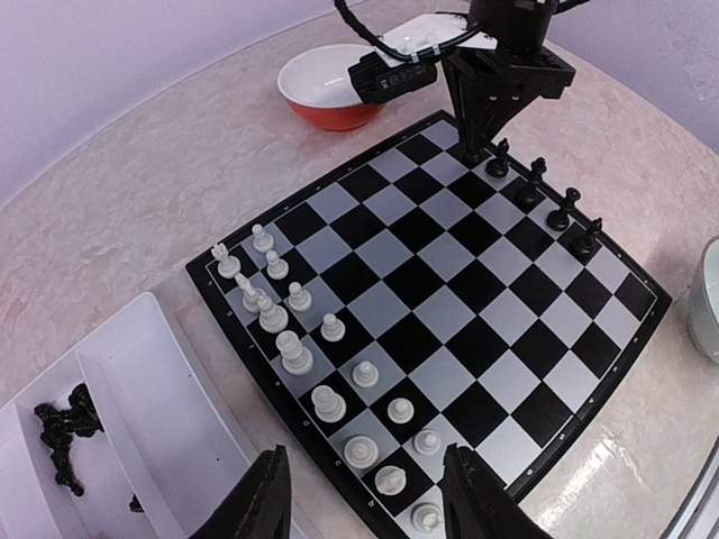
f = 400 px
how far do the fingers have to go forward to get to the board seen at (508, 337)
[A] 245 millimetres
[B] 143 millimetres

[B]

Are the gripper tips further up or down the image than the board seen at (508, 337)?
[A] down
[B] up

[A]

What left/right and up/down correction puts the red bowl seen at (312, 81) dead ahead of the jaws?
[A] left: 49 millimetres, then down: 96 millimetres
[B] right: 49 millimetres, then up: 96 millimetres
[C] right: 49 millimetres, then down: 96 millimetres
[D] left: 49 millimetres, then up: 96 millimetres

[D]

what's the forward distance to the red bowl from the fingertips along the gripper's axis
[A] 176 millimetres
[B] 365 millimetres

[B]

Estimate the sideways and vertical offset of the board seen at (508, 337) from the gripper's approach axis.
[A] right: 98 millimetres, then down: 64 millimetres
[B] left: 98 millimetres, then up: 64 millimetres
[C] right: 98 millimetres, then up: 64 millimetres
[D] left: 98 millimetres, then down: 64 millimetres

[A]

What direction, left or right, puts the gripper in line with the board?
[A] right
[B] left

[A]

